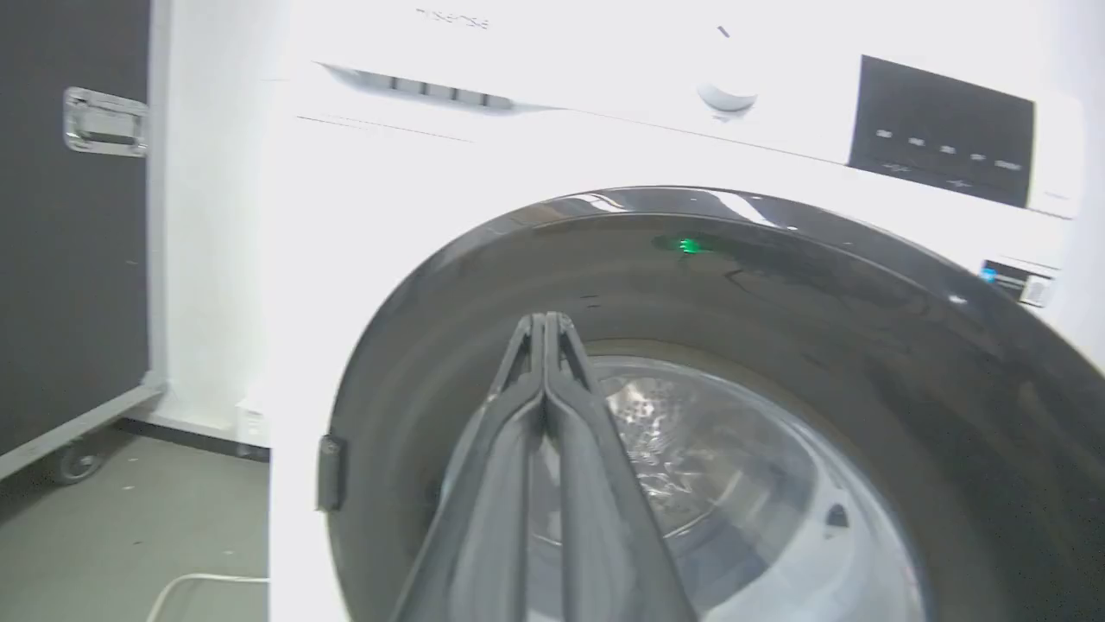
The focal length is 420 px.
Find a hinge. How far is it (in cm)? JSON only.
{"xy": [331, 471], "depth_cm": 31.4}
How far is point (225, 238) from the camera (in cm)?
88.7
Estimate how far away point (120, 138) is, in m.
0.71
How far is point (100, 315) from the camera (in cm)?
76.7
